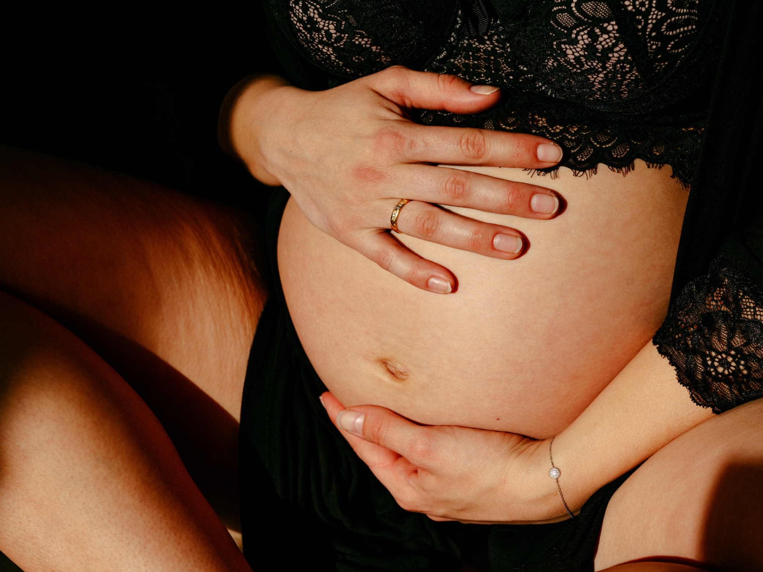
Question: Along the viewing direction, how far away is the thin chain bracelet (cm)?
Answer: 36.5

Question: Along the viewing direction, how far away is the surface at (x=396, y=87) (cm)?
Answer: 35.7

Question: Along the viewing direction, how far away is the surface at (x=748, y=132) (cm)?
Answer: 32.0

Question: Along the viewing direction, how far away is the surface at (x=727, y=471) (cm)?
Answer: 29.0

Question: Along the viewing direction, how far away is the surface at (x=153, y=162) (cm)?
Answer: 53.8

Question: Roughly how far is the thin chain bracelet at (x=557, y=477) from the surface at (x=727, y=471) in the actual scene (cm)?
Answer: 10.7

